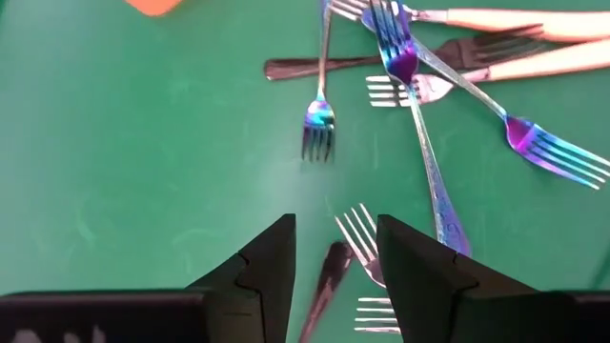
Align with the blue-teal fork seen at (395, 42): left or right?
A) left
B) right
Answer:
B
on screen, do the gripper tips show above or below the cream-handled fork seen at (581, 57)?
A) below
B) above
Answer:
A
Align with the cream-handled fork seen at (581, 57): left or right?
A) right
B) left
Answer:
A
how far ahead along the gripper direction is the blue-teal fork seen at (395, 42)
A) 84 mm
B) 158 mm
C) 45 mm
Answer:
B
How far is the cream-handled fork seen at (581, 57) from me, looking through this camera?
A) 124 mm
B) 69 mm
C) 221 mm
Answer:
C
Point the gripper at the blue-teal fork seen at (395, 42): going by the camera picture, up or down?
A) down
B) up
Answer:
B
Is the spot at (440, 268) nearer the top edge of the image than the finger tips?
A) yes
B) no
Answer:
B
